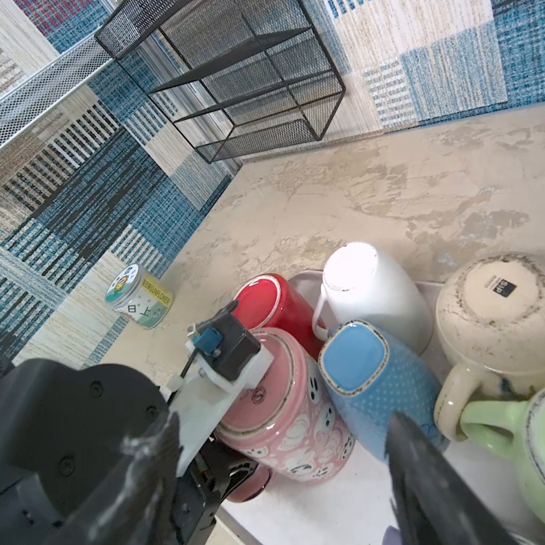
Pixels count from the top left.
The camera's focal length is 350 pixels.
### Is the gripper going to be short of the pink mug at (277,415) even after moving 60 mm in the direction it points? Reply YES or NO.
YES

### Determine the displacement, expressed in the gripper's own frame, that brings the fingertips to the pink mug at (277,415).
Left: 6 mm, down: 117 mm, forward: 98 mm

